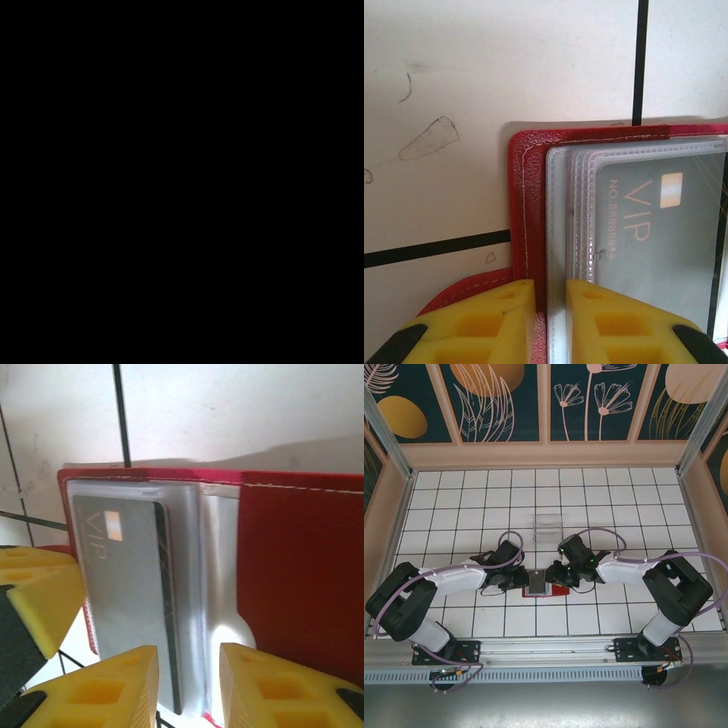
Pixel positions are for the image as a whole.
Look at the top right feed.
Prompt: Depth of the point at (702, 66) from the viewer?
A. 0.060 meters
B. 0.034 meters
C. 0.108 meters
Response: C

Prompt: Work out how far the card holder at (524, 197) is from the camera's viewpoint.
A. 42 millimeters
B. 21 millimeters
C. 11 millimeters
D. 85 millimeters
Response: D

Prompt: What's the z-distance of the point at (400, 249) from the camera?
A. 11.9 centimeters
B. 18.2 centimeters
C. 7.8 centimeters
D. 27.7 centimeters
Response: C

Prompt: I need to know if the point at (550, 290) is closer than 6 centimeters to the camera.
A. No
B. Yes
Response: A

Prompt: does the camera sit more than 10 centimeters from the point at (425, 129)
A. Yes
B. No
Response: B

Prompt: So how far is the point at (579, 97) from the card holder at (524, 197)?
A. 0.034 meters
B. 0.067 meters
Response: A

